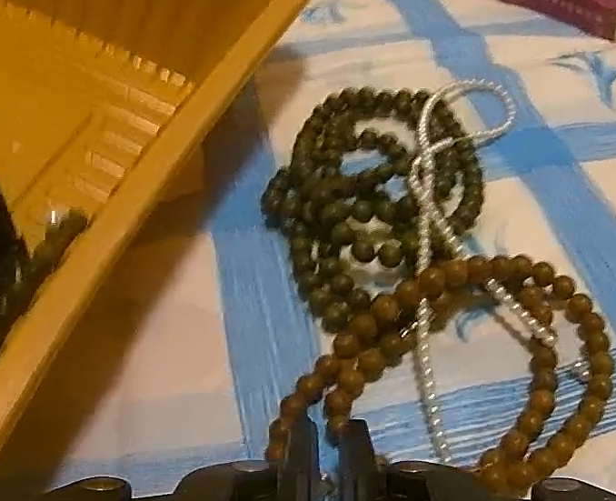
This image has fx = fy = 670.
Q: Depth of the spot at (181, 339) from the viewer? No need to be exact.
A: 21 cm
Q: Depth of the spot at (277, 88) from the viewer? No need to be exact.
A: 32 cm
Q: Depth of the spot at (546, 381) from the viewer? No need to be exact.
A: 19 cm
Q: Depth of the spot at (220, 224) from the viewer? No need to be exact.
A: 25 cm
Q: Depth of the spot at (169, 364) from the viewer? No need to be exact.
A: 21 cm
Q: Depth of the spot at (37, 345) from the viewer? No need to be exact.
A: 16 cm
